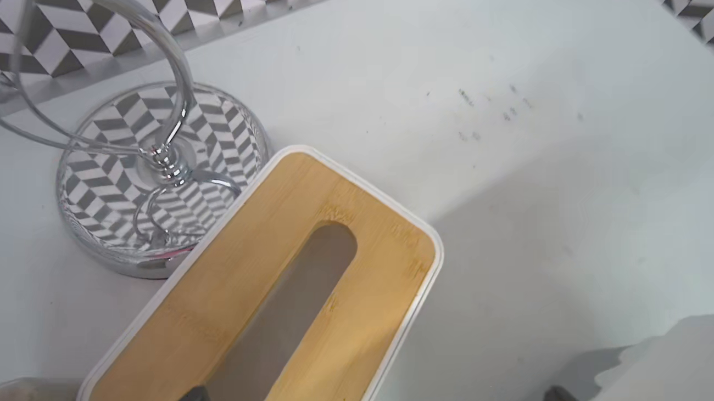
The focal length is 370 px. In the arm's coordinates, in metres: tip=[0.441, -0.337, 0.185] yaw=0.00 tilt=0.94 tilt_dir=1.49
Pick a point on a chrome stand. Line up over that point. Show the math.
Chrome stand: at (122, 177)
Where the gripper would land: (329, 384)
Error right in the image ≈ -0.150 m
Error up in the image ≈ 0.125 m
Image right, in the arm's axes = (cos(yaw), sin(yaw)) = (cos(0.00), sin(0.00)) = (1.000, 0.000)
Image up, in the arm's axes = (-sin(yaw), cos(yaw)) = (0.000, 1.000)
Move = error right · image right + error up · image up = -0.150 · (1.000, 0.000) + 0.125 · (0.000, 1.000) = (-0.150, 0.125) m
Goal = tip + move = (0.441, -0.337) + (-0.150, 0.125) = (0.291, -0.212) m
Distance to move = √((-0.150)² + 0.125²) = 0.195 m
Lined up before moving (within 0.02 m)? 0.195 ≥ 0.02, so no
